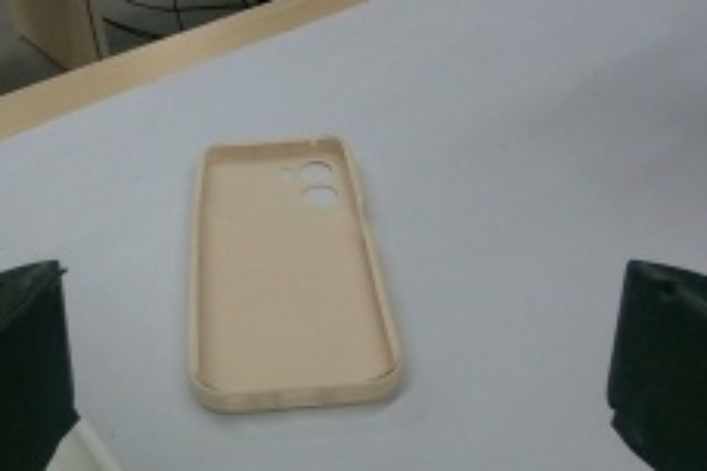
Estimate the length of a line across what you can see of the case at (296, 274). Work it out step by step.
True size ≈ 8.4 cm
Endpoints: (189, 282), (378, 268)
Size in pixels = √((378 − 189)² + (282 − 268)²) = 190 px
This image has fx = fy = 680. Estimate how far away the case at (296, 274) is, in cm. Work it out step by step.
Distance from the camera = focal length × true size / size in pixels = 680 × 8.4 / 190 = 30.1 cm
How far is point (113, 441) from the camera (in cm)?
24.1
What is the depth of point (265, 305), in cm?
29.0
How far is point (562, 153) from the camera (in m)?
0.371
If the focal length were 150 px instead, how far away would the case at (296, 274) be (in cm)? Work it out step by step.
Distance from the camera = focal length × true size / size in pixels = 150 × 8.4 / 190 = 6.6 cm
